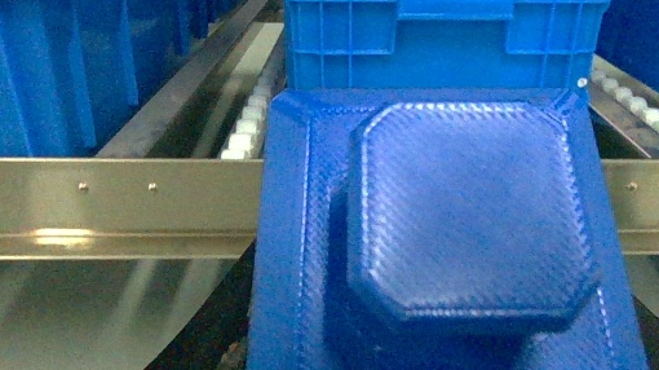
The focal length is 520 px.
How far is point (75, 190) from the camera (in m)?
0.437
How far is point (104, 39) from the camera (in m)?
0.483
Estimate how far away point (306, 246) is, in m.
0.064
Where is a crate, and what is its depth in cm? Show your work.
Pixel: (442, 10)
Edge pixels: (286, 12), (604, 10)
Apparent size = √((604 − 286)² + (12 − 10)²) = 318 px
True size ≈ 29.7 cm
Distance from the camera = focal length × true size ÷ apparent size = 520 × 29.7 ÷ 318 = 48.6 cm
